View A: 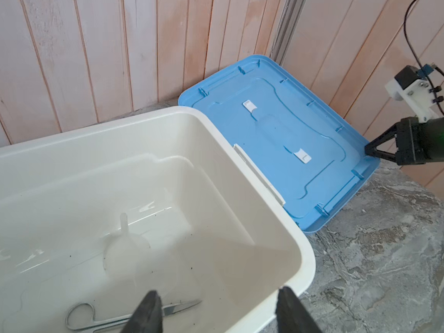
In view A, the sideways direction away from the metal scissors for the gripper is right.
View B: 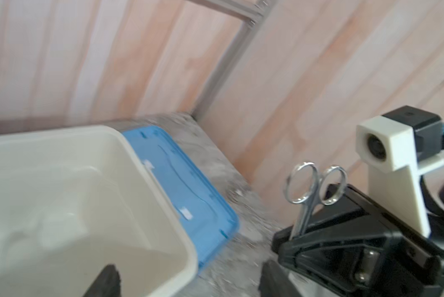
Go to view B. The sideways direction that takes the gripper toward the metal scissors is right.
